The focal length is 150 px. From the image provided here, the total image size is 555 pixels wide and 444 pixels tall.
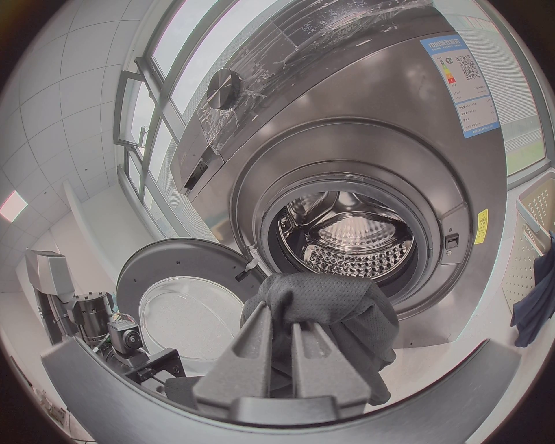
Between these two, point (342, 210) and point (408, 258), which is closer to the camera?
point (408, 258)

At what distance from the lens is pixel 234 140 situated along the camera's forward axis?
0.20 metres

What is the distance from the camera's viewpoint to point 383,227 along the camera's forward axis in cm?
45.9

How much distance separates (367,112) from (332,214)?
17.17 inches

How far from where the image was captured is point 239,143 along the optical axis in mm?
205

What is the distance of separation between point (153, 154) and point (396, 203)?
277.0 cm

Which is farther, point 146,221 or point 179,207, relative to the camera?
point 146,221

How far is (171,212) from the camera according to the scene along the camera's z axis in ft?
7.75

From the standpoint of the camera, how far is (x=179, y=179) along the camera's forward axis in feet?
1.08

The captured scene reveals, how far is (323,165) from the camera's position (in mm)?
182

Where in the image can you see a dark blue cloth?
(535,300)

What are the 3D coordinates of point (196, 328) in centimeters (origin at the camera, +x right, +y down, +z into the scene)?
(-17.4, 22.9, 25.5)

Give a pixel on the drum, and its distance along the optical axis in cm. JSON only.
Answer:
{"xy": [352, 239], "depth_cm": 51.9}

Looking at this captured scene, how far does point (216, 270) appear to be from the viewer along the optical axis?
0.32 m

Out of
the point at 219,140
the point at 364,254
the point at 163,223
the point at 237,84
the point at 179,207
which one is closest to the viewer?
the point at 237,84

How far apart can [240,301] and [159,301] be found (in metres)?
0.20

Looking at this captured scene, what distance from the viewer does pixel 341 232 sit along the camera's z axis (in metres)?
0.54

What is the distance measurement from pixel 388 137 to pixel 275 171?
155 millimetres

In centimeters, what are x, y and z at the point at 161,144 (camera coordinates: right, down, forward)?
(-154.6, -101.9, 155.1)
